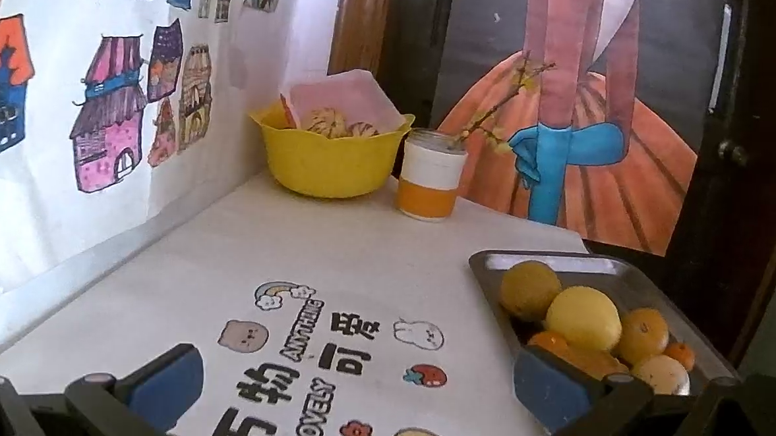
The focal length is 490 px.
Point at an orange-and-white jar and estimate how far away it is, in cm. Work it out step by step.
Location: (433, 158)
Endpoints: (401, 168), (459, 183)
Span in the image = √((459 − 401)² + (183 − 168)²) = 60 px
Actual span ≈ 7.7 cm
Distance = focal length × actual span ÷ span in the image = 490 × 7.7 ÷ 60 = 62.9 cm
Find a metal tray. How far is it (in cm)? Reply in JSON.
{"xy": [620, 280], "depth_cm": 49.5}
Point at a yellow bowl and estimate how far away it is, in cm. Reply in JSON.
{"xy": [320, 167], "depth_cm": 58.8}
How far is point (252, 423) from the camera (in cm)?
24.9
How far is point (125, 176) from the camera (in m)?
0.348
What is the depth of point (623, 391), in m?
0.085
